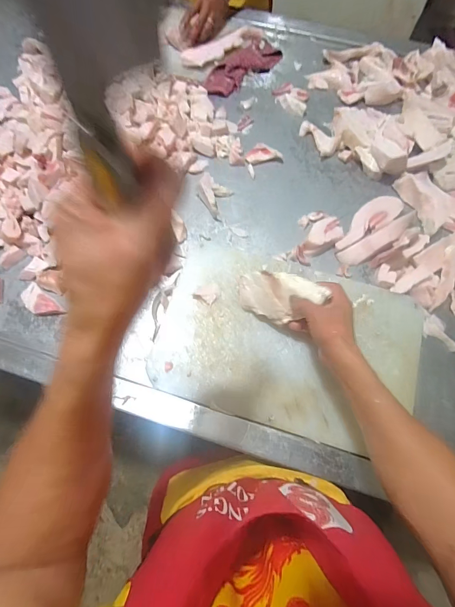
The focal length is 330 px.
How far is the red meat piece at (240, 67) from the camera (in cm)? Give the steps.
Edge pixels: (208, 94), (279, 49)
Actual size: about 20.6 cm
Apparent size = sqrt((279 - 208)^2 + (94 - 49)^2) = 84 px
Distance from the camera = focal length * actual size / apparent size = 330 * 20.6 / 84 = 80.9 cm
